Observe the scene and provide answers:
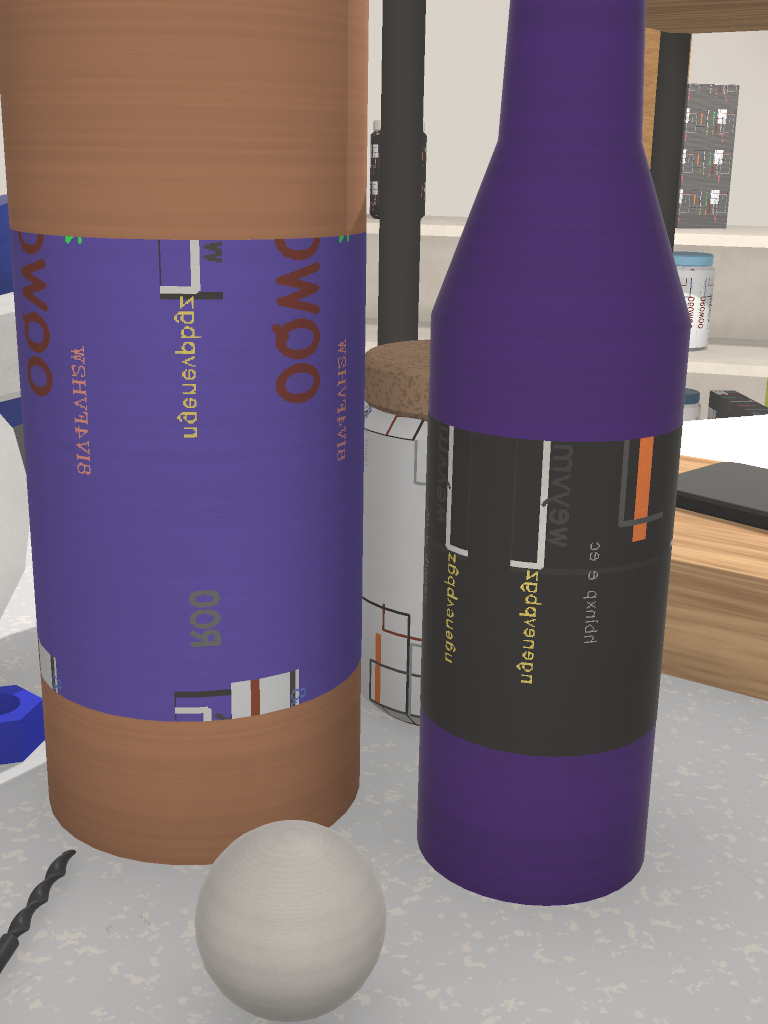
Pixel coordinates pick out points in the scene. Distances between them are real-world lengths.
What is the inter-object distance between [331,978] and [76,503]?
12.3cm

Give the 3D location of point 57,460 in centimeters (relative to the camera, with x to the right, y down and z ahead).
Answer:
(-7.8, -1.2, 28.8)

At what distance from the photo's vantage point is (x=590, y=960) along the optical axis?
27.3cm

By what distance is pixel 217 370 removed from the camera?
0.273 metres

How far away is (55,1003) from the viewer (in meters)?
0.257

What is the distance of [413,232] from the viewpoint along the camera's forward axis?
442 millimetres

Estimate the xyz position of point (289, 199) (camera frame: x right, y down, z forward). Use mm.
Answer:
(-21, -70, 270)

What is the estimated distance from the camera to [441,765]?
0.297m

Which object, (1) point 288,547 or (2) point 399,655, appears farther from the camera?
(2) point 399,655

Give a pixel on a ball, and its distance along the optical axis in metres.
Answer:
(290,921), 0.234 metres

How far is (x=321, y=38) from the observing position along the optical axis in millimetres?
267

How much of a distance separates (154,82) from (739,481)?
0.400 meters

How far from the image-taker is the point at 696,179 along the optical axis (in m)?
1.670

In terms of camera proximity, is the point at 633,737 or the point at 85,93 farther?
the point at 633,737

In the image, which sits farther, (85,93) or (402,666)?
(402,666)

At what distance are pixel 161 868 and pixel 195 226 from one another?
15.8 cm

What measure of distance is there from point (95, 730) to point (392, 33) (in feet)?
0.863

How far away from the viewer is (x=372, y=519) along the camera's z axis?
14.58 inches
